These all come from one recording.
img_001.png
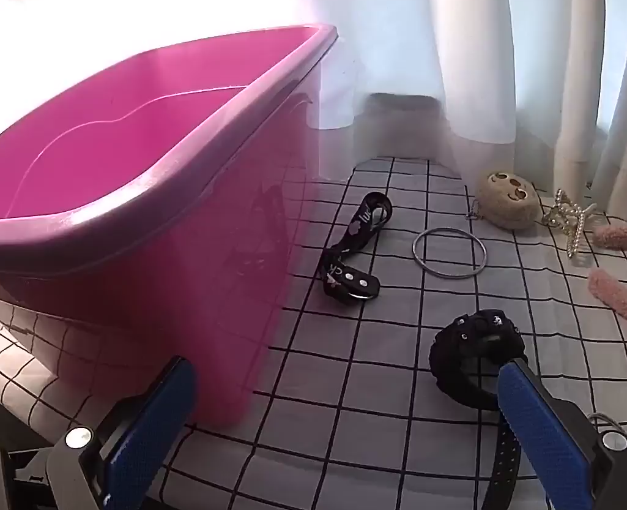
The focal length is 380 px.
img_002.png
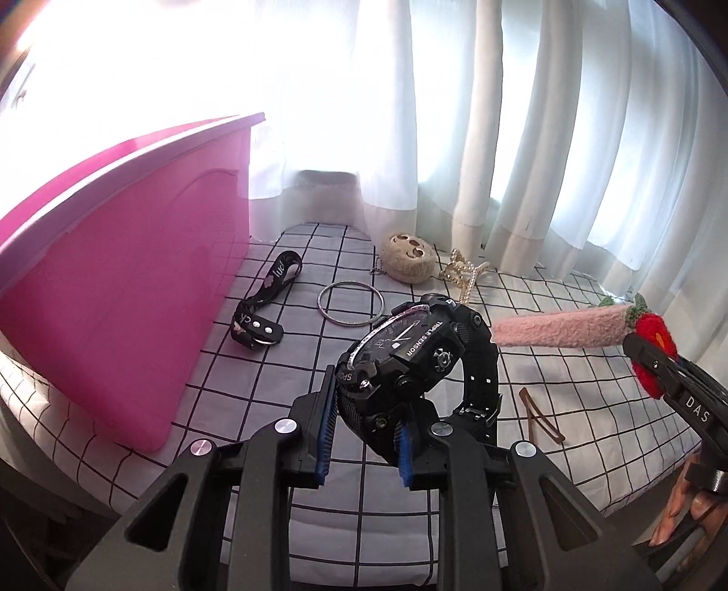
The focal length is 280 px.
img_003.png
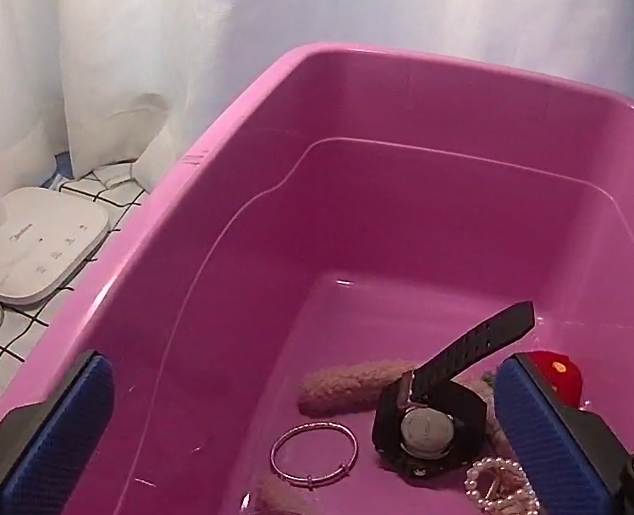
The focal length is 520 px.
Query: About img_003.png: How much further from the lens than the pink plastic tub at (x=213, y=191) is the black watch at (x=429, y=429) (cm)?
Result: approximately 7.0 centimetres
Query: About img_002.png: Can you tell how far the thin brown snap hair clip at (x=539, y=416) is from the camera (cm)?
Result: approximately 21.3 centimetres
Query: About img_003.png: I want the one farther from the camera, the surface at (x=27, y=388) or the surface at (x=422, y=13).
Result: the surface at (x=422, y=13)
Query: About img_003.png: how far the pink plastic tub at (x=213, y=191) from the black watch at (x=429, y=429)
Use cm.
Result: approximately 18.5 centimetres
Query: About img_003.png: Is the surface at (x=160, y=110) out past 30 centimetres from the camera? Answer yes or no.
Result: yes
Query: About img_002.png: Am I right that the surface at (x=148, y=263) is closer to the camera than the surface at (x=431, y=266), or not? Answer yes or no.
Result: yes
